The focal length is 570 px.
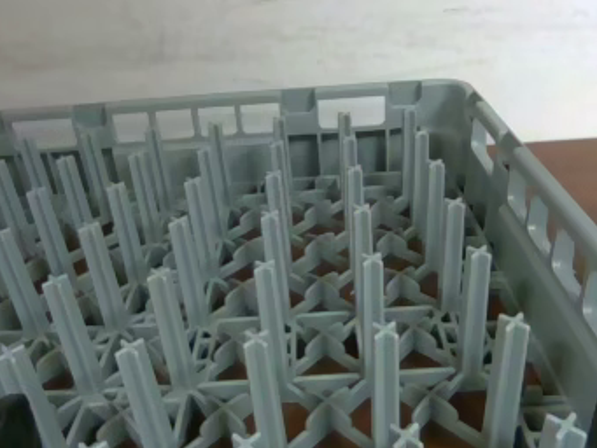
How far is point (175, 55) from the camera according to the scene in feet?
1.904

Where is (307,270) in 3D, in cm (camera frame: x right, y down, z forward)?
(0.7, 3.4, 41.8)

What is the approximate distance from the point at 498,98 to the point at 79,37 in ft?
1.427

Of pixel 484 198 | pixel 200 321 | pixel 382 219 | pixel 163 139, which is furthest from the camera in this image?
pixel 163 139

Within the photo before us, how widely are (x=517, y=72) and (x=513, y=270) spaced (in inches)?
11.83

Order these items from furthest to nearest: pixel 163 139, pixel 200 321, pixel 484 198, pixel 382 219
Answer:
pixel 163 139, pixel 382 219, pixel 484 198, pixel 200 321

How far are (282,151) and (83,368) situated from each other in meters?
0.271

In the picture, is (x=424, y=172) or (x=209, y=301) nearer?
(x=209, y=301)

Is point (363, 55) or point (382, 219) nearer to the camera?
point (382, 219)

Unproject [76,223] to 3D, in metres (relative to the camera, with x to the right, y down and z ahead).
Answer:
(-0.186, -0.001, 0.483)

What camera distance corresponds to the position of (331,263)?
0.423m

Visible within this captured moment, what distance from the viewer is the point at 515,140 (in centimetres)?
36.8

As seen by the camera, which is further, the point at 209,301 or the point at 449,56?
the point at 449,56

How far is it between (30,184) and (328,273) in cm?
30.6

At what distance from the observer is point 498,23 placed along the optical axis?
0.559 metres

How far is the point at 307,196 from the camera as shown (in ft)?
1.675

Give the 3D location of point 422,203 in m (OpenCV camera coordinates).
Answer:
(0.098, -0.016, 0.443)

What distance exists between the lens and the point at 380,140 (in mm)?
526

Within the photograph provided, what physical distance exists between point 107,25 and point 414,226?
0.364 metres

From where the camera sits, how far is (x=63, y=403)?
321mm

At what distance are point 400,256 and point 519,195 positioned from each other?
0.100m

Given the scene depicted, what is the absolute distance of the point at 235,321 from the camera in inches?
14.36

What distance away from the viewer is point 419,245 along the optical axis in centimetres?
43.5
